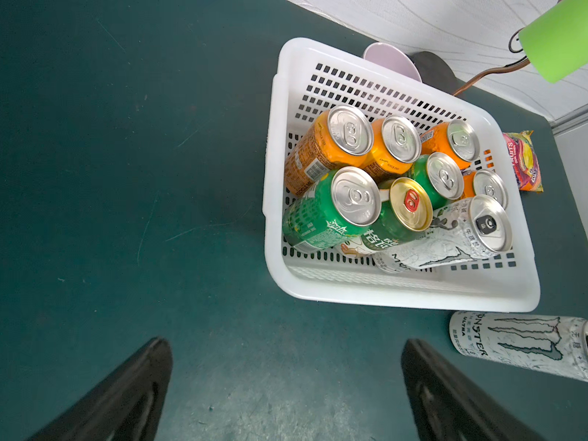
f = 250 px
How much is the distance from the point at (549, 276) to the point at (556, 365), in inches? Digits only.
12.8

From the camera's viewpoint, is the point at (549, 276) closer in than the point at (104, 74)? True or false?
False.

Tell me the distance from the viewpoint to the point at (303, 263). (Unit: inches) Digits only.
12.3

For the point at (556, 365) and the point at (40, 369), how much farther from the camera is the first, in inches? Digits only.
2.3

Find the depth of the point at (119, 74). (Unit: inches) Digits only.
11.5

What's the distance to the point at (573, 184) from the camera position, in inches? Digits only.
25.6

